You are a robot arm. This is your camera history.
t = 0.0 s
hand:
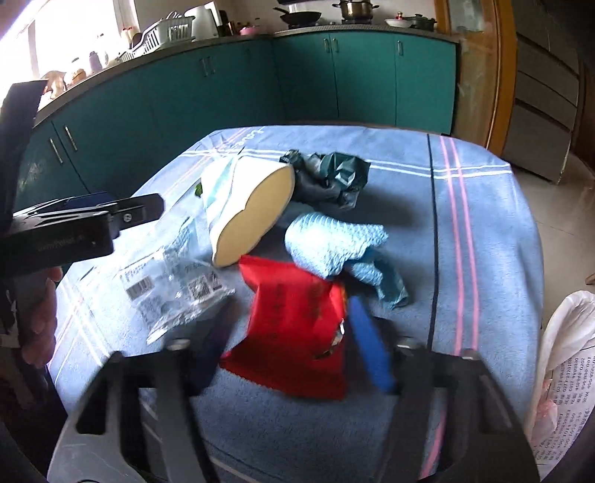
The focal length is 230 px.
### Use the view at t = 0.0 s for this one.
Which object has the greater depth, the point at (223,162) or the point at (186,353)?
point at (223,162)

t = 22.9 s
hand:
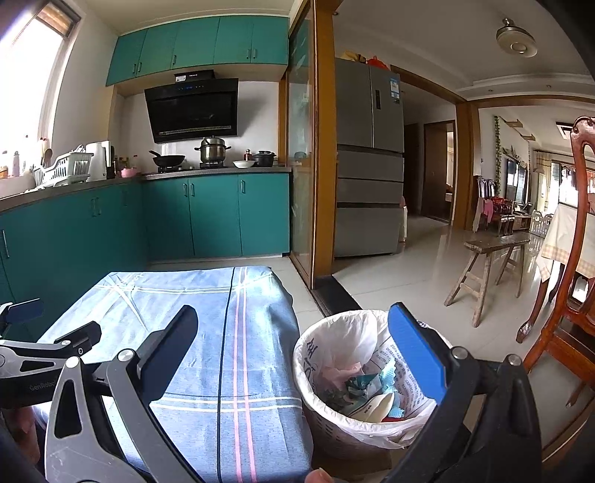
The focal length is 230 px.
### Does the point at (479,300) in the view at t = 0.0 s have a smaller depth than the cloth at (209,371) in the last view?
Yes

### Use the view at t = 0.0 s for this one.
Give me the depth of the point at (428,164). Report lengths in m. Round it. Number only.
0.23

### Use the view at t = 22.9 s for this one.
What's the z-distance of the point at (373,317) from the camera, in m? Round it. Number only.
0.43

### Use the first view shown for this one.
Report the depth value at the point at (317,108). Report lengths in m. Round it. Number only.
1.48

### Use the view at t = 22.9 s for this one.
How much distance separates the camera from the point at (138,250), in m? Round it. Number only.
1.47

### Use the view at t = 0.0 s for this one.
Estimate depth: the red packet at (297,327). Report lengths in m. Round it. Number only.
0.10

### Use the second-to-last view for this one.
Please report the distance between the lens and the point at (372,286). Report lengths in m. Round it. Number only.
0.14

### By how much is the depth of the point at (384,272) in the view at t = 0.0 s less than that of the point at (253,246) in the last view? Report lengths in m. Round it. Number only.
1.83

